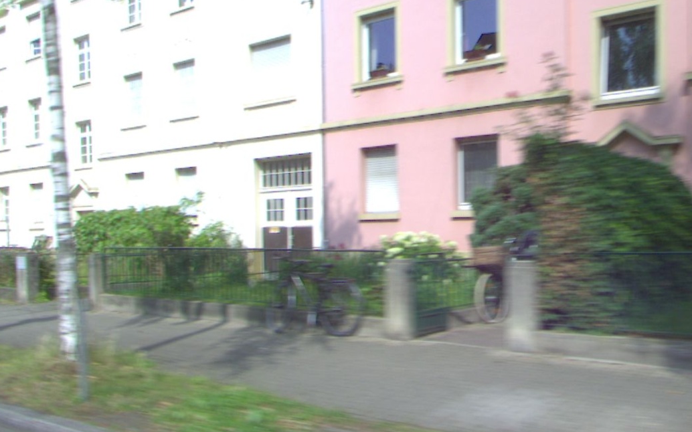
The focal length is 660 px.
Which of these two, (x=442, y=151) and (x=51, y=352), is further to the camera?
(x=442, y=151)

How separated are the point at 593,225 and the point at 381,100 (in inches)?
408

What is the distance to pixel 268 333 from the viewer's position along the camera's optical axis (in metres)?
9.72

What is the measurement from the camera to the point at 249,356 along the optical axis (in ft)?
26.9

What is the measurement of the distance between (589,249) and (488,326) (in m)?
2.89

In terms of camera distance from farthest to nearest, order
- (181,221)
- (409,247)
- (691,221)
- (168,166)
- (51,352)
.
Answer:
1. (168,166)
2. (181,221)
3. (409,247)
4. (691,221)
5. (51,352)

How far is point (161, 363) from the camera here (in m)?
8.05

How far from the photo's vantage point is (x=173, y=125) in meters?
22.4

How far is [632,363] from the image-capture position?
247 inches

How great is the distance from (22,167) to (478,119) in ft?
71.6

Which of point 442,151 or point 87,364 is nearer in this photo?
point 87,364

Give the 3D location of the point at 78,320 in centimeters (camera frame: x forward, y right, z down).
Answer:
(750, -278, 107)

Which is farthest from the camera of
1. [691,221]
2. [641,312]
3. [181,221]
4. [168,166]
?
[168,166]

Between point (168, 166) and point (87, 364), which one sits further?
point (168, 166)

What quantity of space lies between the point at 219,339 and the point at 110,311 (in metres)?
4.38

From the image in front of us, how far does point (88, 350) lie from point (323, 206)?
1119 centimetres

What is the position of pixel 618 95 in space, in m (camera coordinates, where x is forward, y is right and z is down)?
(12.52, 5.43, -2.33)

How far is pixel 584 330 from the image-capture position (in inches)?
265

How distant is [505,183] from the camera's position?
491 inches

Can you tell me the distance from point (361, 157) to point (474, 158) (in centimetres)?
308

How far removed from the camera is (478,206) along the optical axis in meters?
12.7

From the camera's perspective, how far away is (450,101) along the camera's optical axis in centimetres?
1505

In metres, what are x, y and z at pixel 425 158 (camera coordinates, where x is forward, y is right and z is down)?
(15.48, 1.92, -1.32)
